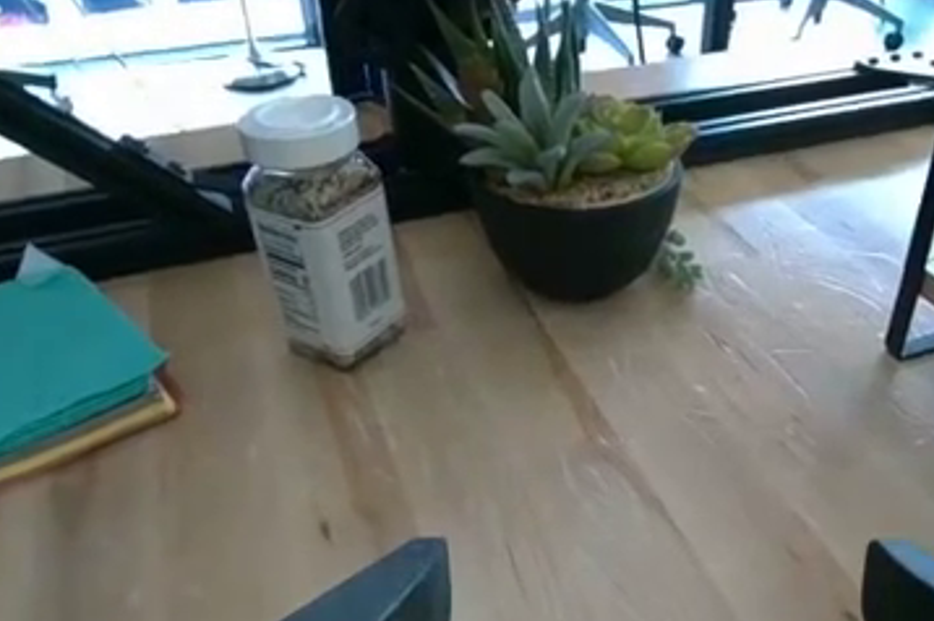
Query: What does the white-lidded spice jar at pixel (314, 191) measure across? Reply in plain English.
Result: The white-lidded spice jar at pixel (314, 191) is approximately 5.4 cm in width.
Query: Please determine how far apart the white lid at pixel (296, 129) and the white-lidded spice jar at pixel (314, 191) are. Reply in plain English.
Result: Taking depth into account, the white lid at pixel (296, 129) and the white-lidded spice jar at pixel (314, 191) are 2.3 cm apart.
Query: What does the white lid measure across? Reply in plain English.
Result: A grasp on the white lid requires a jaw opening of about 4.3 cm.
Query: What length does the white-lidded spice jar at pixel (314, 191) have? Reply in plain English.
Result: At full length, the white-lidded spice jar at pixel (314, 191) measures close to 11.0 cm.
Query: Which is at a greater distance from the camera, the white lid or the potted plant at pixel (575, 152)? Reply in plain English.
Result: Of the white lid and the potted plant at pixel (575, 152), the camera is farther from the potted plant.
